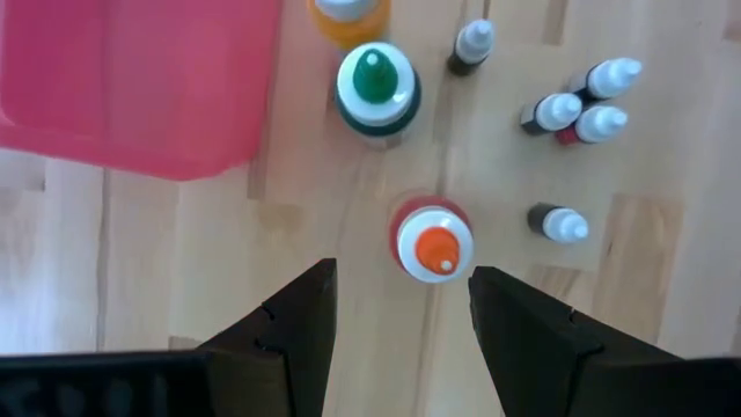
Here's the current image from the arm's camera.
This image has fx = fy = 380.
How far across, left or right, is the green-capped bottle at (376, 86) from the jaws in m?
Left by 0.009 m

Find: distance between gripper tips and the red bottle at (431, 240). In m, please.
0.023 m

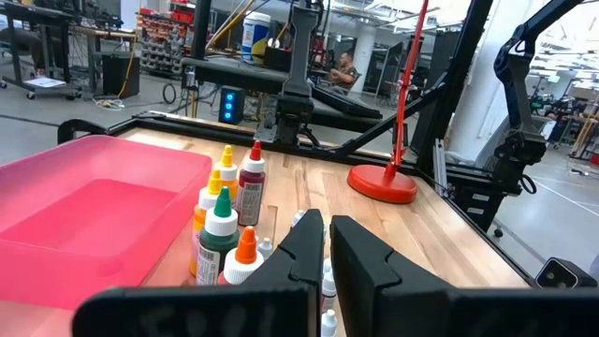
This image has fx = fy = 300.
How far across, left or right, is the bottles at (229, 225) from the jaws in m?
Left by 0.073 m

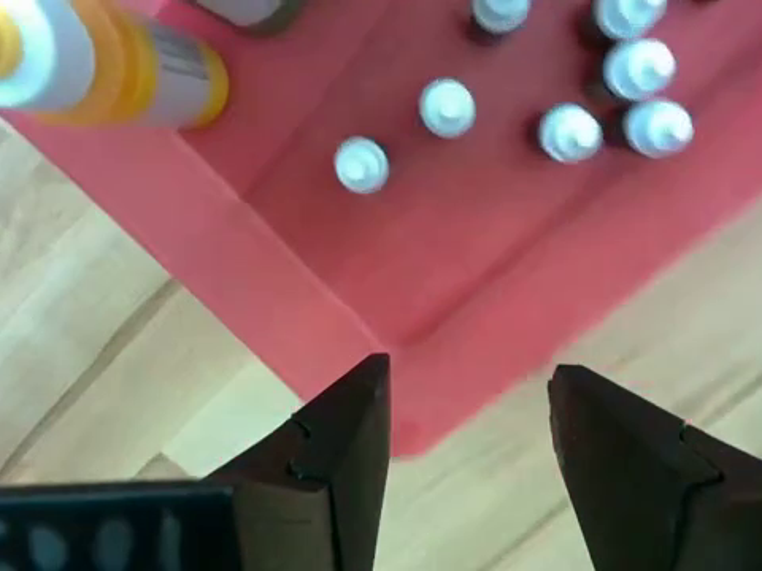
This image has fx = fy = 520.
How far across, left or right, is the tray at (442, 302) from the jaws in m?
Left by 0.005 m

